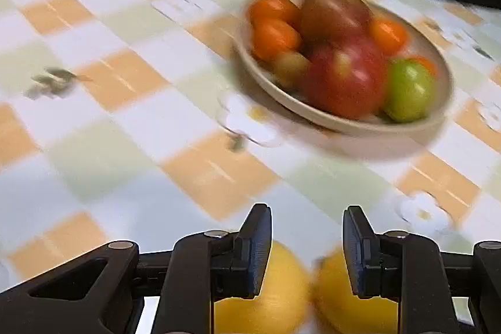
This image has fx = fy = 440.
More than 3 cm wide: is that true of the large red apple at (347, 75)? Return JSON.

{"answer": true}

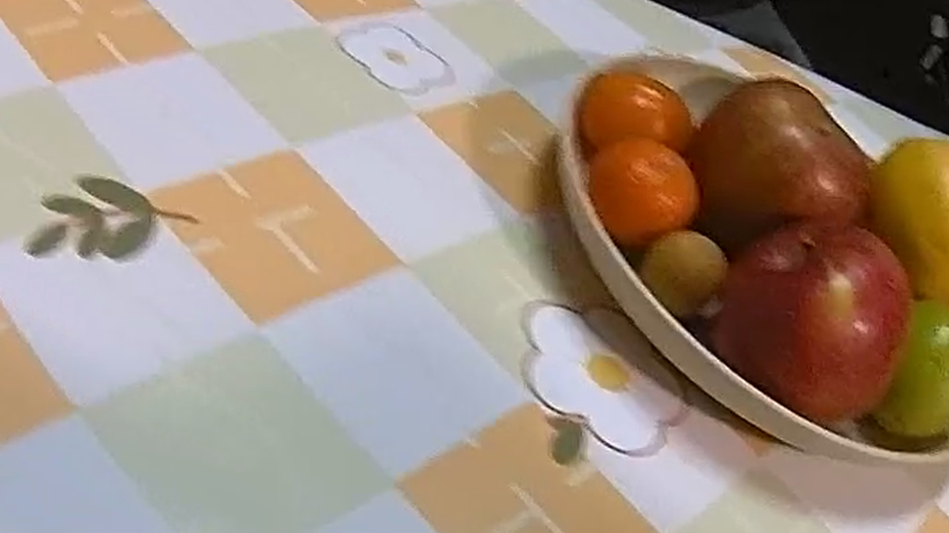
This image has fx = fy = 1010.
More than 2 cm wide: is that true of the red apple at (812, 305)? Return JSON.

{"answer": true}

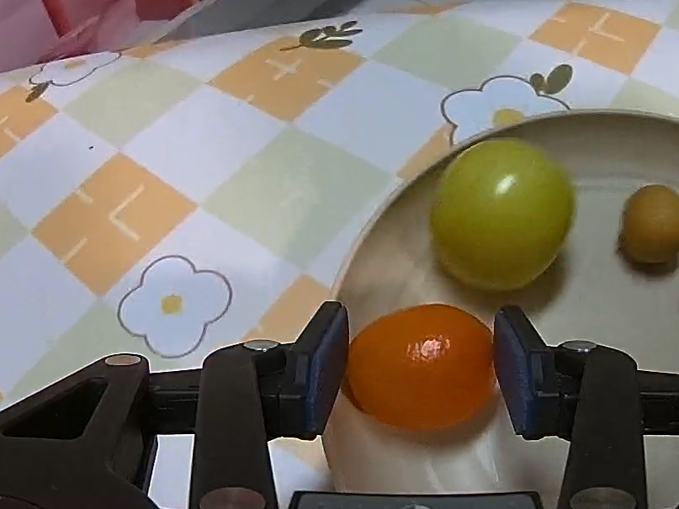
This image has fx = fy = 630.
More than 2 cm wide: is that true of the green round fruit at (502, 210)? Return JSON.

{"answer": true}

